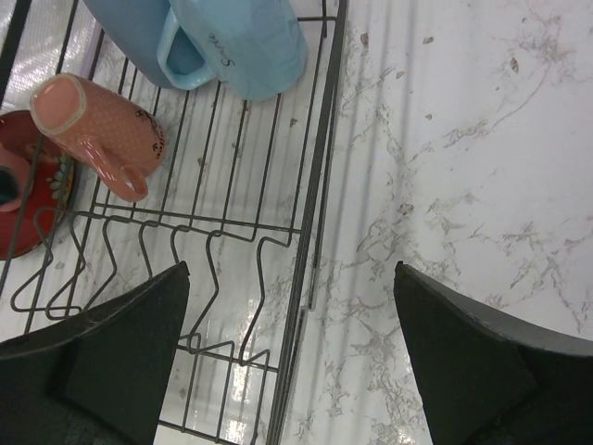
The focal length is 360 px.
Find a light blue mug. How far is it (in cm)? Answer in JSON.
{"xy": [250, 41], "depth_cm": 24.5}
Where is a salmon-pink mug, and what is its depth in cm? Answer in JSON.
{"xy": [104, 130], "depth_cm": 26.4}
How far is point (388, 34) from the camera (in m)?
0.327
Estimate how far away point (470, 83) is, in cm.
30.4
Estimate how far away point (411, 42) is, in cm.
32.2
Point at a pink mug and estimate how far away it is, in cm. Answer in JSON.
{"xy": [15, 167], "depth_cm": 35.9}
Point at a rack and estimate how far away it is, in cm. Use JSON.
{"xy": [233, 208], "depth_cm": 33.2}
